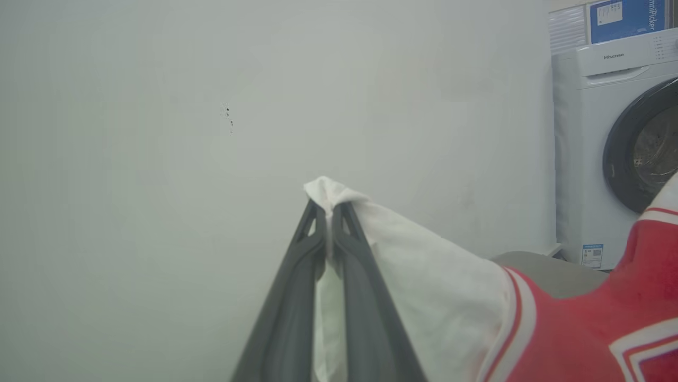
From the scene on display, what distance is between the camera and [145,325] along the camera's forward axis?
0.483 metres

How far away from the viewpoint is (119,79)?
0.447 m

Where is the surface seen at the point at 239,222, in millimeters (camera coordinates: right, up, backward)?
(-200, -82, -535)

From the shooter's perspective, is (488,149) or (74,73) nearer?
(74,73)

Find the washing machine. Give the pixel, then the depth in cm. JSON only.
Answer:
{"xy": [588, 159], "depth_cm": 82.3}

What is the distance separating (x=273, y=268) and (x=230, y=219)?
14.2cm

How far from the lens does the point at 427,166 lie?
71.4 cm

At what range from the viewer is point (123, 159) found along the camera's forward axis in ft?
1.488

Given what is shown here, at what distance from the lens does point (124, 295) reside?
467 mm

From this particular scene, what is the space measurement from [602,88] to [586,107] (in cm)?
6.7

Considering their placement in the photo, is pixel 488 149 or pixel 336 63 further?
pixel 488 149

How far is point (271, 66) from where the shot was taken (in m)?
0.544

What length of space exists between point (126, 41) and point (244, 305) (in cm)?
55.7

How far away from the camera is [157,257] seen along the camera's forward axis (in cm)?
48.3

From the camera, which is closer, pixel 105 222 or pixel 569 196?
pixel 105 222

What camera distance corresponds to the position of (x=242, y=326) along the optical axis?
0.552 metres

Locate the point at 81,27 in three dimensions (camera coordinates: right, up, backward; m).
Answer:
(-0.439, 0.269, -0.420)

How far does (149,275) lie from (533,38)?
1.249 metres
